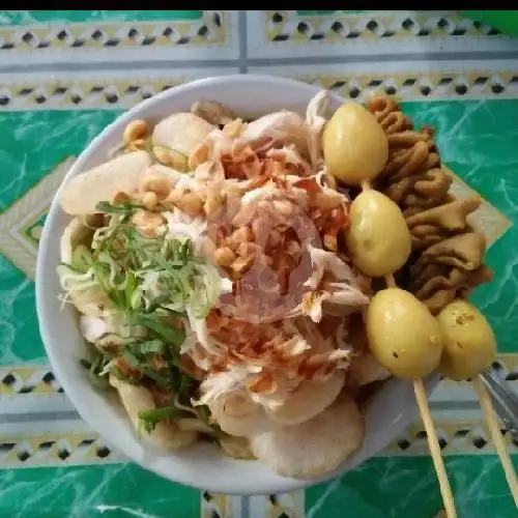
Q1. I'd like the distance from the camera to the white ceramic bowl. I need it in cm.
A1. 50.0 cm

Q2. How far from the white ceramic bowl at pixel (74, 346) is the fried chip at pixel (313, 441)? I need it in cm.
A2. 10.0 cm

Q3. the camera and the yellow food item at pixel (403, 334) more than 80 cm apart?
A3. nope

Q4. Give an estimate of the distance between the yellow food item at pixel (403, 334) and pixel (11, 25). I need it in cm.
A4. 26.0 cm

